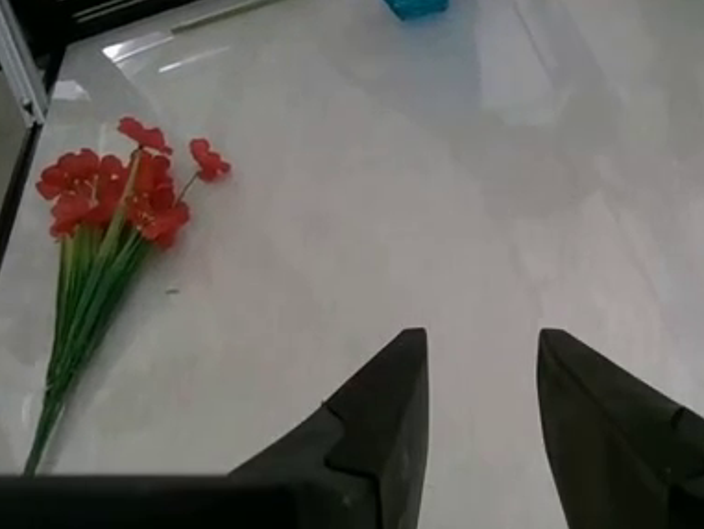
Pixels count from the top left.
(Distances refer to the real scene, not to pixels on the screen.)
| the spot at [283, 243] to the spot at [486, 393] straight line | 7 in |
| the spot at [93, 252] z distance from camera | 17 in |
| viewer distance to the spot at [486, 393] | 12 in |
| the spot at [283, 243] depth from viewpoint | 16 in |
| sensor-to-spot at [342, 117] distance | 18 in |
